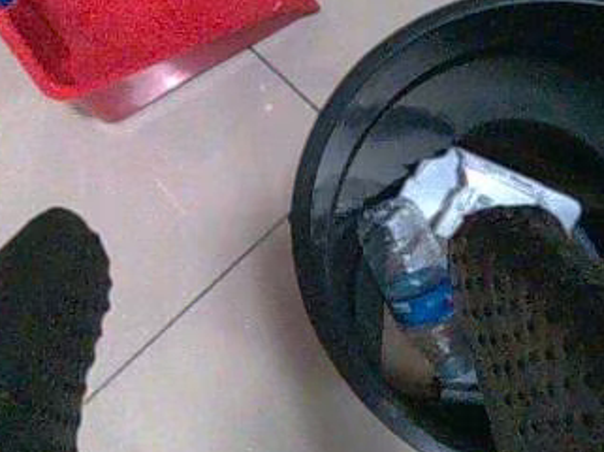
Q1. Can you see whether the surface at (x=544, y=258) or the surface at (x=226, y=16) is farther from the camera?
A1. surface at (x=226, y=16)

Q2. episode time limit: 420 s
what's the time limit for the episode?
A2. 420 s

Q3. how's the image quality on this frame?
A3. grainy and a bit blurry

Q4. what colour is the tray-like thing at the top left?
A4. red

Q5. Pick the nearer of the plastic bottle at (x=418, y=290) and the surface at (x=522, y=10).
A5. surface at (x=522, y=10)

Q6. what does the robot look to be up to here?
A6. putting trash in a bin, or taking it out

